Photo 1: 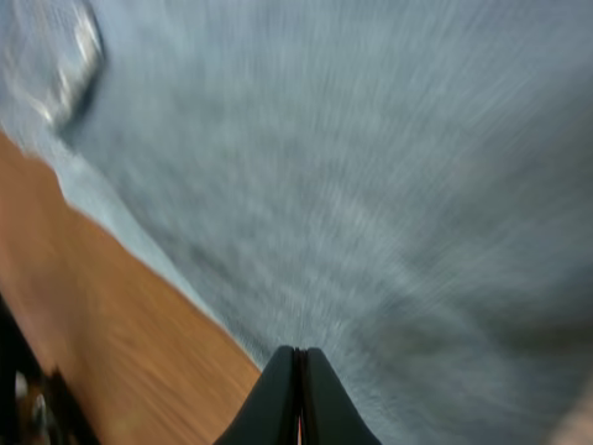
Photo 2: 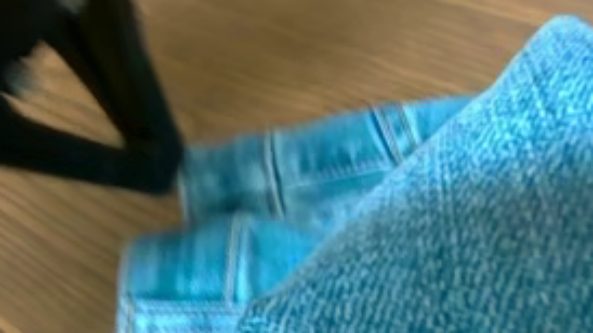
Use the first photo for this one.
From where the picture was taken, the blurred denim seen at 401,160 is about 0.149 m away.
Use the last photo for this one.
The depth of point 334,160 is 0.265 m.
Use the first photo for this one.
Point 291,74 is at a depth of 0.177 m.
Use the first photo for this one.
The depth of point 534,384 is 0.132 m.
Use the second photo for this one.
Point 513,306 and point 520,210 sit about 0.010 m from each other.
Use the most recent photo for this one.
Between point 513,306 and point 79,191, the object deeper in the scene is point 79,191.
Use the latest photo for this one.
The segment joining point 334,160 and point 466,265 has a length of 0.194 m.
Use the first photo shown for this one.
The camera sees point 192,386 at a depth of 0.295 m.
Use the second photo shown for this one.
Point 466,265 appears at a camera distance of 0.072 m.
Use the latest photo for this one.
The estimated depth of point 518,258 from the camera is 0.071 m.
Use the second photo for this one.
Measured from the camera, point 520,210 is 0.073 m away.
